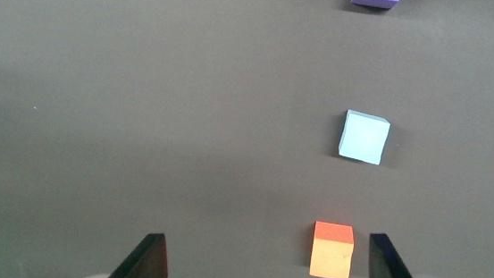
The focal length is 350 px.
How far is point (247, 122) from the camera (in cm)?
56.9
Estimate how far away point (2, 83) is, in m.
0.621
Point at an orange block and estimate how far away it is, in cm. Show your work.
Position in the image: (332, 249)
Edges: (311, 248), (352, 254)
Span in the image = sqrt((352 - 311)**2 + (254 - 248)**2) = 41 px
Physical span ~ 6.1 cm
Distance = focal length * physical span / span in the image = 350 * 6.1 / 41 = 52.1 cm
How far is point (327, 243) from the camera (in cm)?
52.1
